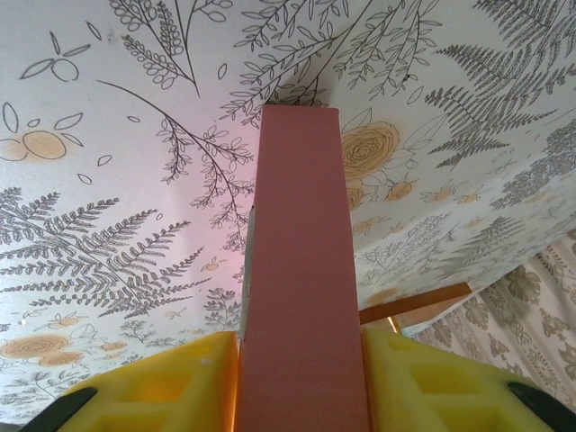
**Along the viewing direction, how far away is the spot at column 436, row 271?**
41.1 centimeters

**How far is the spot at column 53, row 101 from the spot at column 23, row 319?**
16.2 centimeters

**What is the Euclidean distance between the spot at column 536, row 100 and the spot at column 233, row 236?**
17.8 centimeters

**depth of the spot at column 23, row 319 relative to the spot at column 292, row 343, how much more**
12.4 centimeters

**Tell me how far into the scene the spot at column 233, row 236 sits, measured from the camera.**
20.0 centimeters

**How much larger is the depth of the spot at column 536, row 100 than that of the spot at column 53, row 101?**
7.9 centimeters

